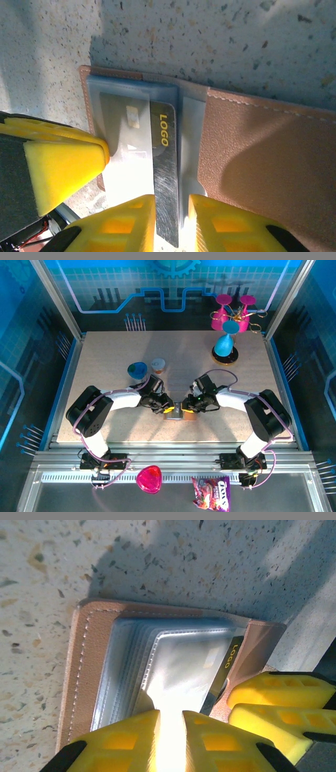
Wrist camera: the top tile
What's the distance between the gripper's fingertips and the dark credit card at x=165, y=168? roughly 19 mm
